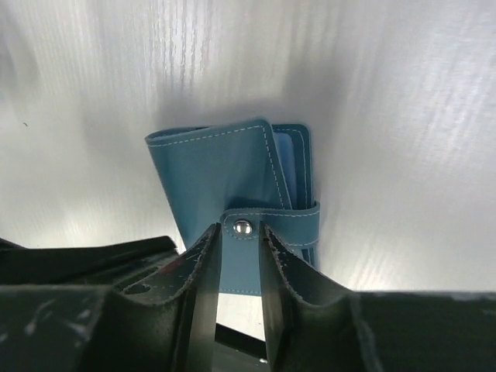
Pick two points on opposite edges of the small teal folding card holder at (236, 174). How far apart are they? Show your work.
Real span ≈ 7.7 cm
Opposite edges: (174, 217), (313, 197)
Span in pixels = √((313 − 174)² + (217 − 197)²) = 140 px
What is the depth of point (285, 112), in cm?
13.9
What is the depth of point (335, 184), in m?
0.149
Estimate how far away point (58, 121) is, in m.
0.189
